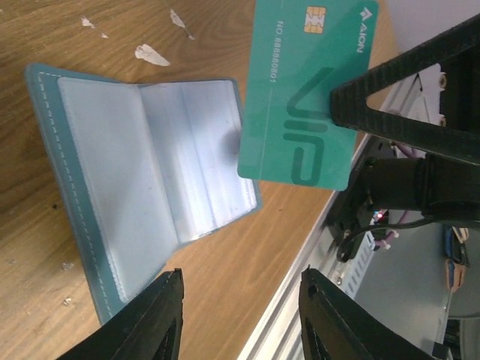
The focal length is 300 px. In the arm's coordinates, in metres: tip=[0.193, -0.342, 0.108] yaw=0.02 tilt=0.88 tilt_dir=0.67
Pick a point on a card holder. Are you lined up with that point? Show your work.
Card holder: pixel (142, 155)
Spot straight below the gripper: (147, 259)
Error right in the image ≈ 0.006 m
Error up in the image ≈ 0.053 m
Image right, in the arm's axes = (cos(yaw), sin(yaw)) = (cos(0.02), sin(0.02)) = (1.000, 0.020)
Image up, in the arm's axes = (-sin(yaw), cos(yaw)) = (-0.020, 1.000)
Move = error right · image right + error up · image up = 0.006 · (1.000, 0.020) + 0.053 · (-0.020, 1.000) = (0.005, 0.053) m
New position = tip + move = (0.193, -0.342) + (0.005, 0.053) = (0.198, -0.289) m
Distance to move = √(0.005² + 0.053²) = 0.053 m
Lined up (within 0.02 m)? 0.053 ≥ 0.02, so no
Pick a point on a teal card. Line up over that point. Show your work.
Teal card: pixel (312, 44)
Spot straight below the gripper: (147, 259)
Error right in the image ≈ 0.047 m
Error up in the image ≈ 0.097 m
Image right, in the arm's axes = (cos(yaw), sin(yaw)) = (cos(0.02), sin(0.02)) = (1.000, 0.020)
Image up, in the arm's axes = (-sin(yaw), cos(yaw)) = (-0.020, 1.000)
Move = error right · image right + error up · image up = 0.047 · (1.000, 0.020) + 0.097 · (-0.020, 1.000) = (0.045, 0.098) m
New position = tip + move = (0.193, -0.342) + (0.045, 0.098) = (0.238, -0.244) m
Distance to move = √(0.045² + 0.098²) = 0.108 m
Already lined up (within 0.02 m)? 0.108 ≥ 0.02, so no
